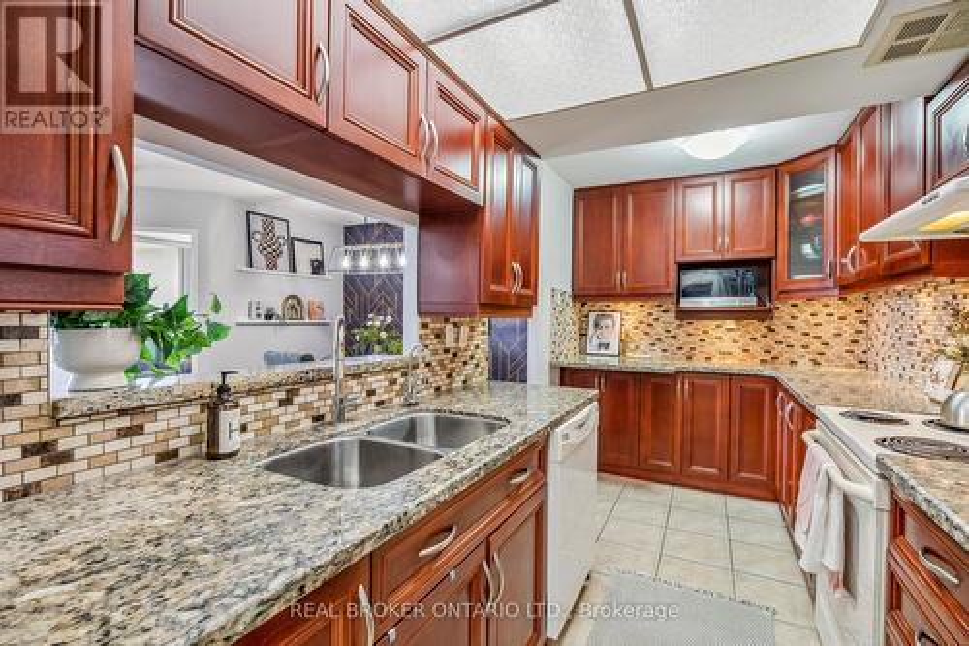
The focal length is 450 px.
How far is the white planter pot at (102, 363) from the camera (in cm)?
103.0
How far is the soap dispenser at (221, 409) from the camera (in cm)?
115.9
